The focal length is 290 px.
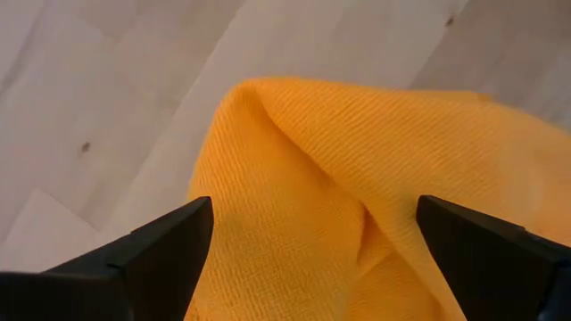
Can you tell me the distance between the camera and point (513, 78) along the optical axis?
0.146m

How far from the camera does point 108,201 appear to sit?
0.542ft

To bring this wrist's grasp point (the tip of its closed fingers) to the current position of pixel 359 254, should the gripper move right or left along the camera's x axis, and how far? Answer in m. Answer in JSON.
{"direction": "right", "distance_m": 0.022}

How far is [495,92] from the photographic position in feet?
0.483

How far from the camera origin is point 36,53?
0.166 metres

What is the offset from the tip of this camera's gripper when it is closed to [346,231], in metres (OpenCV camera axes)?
(0.016, 0.011, 0.017)

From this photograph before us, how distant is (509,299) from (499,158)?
0.069m

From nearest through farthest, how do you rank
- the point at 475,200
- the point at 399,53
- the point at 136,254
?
1. the point at 136,254
2. the point at 475,200
3. the point at 399,53

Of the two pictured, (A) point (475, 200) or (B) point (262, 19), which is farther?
(B) point (262, 19)

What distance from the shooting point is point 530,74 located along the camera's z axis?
14.6 cm

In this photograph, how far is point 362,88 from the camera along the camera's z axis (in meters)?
0.121

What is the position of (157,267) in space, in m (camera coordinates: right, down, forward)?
(-0.032, 0.026, 0.071)

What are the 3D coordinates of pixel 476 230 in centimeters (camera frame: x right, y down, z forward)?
(5.0, 1.8, 7.6)

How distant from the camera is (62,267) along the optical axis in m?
0.060

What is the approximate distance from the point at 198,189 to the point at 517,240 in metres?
0.111

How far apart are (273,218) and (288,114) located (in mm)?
45

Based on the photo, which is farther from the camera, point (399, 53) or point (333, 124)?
point (399, 53)

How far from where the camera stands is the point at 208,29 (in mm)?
158

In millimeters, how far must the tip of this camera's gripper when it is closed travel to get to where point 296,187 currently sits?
19

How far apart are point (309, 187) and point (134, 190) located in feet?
0.340

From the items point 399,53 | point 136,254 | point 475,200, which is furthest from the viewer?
point 399,53

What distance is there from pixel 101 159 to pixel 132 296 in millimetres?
130

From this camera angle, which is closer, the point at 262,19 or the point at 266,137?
the point at 266,137

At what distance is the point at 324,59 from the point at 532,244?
12.0 cm

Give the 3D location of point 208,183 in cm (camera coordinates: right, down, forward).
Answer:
(-3.5, 0.9, 12.6)

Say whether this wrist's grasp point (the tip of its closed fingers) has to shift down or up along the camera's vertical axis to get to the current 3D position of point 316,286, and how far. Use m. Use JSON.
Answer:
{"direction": "down", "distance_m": 0.032}

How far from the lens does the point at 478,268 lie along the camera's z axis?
76 millimetres
